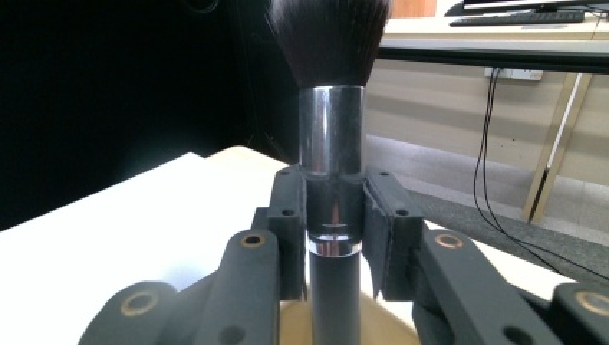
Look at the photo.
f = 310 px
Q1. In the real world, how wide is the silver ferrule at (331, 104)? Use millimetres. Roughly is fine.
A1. 18 mm

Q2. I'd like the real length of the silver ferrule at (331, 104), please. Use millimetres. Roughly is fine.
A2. 52 mm

